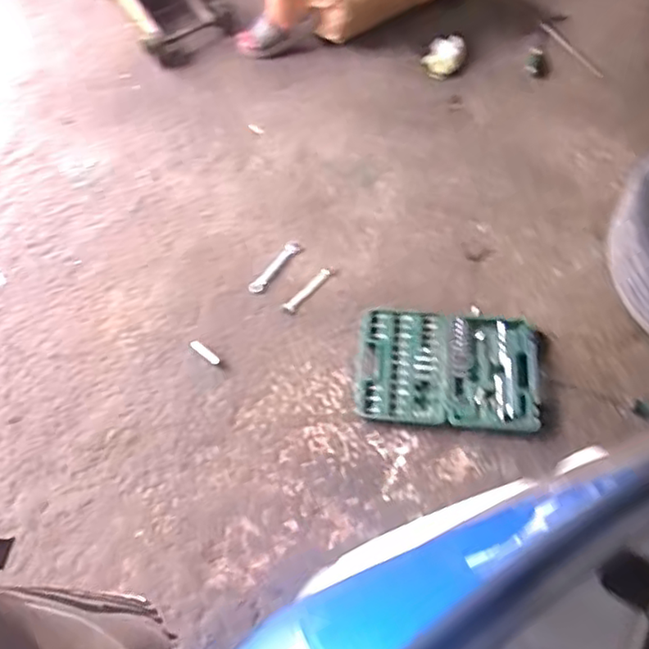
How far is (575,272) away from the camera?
5.007ft

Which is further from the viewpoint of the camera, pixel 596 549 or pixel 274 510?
pixel 274 510

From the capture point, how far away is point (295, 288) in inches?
60.23

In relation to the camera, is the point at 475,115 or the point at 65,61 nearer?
the point at 475,115

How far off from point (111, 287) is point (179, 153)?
43.8cm

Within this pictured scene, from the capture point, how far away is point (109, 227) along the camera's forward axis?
1.653 metres

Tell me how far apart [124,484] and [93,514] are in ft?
0.266

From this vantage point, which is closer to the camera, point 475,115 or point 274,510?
point 274,510

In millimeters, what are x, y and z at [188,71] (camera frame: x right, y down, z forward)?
(-398, -737, 1858)

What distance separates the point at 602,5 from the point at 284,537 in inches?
67.77

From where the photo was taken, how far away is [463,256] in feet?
5.101

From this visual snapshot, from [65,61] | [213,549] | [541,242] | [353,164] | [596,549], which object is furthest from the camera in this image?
[65,61]

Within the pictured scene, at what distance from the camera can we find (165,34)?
1.865 meters

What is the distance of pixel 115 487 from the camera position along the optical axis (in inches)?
52.63

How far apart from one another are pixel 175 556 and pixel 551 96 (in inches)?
60.04

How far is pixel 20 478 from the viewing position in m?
1.361

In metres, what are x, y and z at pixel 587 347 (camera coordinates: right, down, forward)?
(0.597, 0.053, 1.448)

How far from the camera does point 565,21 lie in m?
1.892

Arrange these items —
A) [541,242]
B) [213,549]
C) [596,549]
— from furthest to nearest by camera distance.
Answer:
1. [541,242]
2. [213,549]
3. [596,549]

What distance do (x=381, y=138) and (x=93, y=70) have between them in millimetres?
898

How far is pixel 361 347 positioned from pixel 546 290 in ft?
1.534

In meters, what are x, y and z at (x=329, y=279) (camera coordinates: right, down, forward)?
(0.013, -0.110, 1.538)

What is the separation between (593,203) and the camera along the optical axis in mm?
1592
